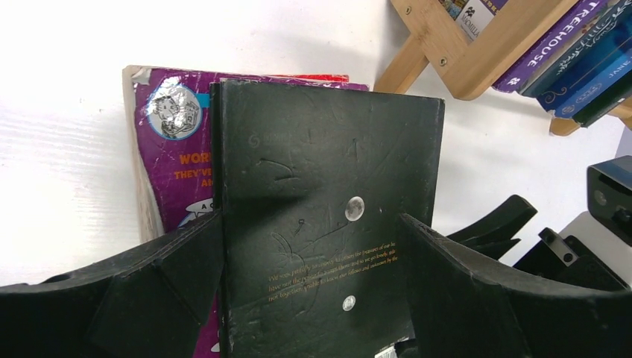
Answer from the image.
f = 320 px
(1) If the purple book at 565,24 slid a bit leftward in the camera's view, would the room between it and the gripper become larger or smaller?
Solution: smaller
(2) Which way should the purple book at 565,24 be pushed to move it toward the nearest side edge of the photo, right or left?
Solution: right
